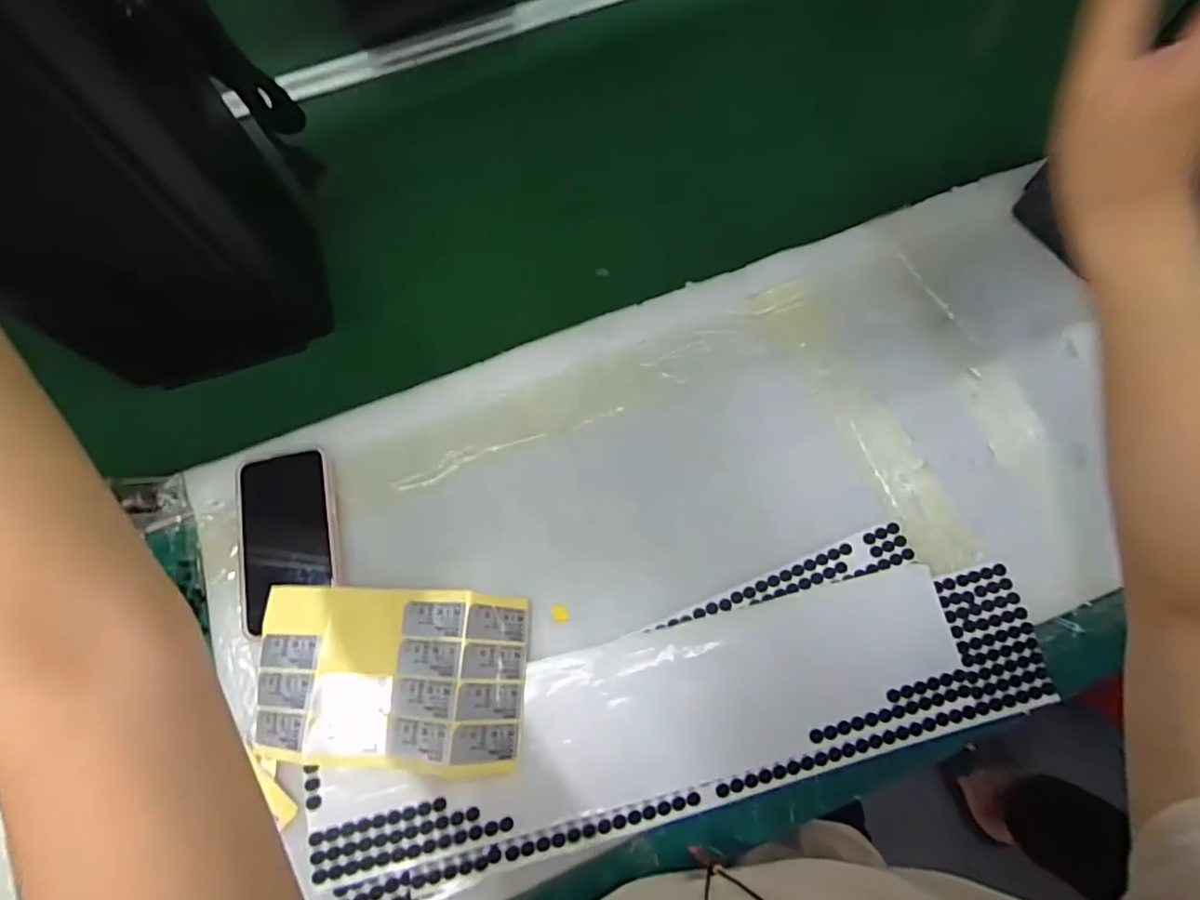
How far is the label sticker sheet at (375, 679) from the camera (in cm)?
42.6
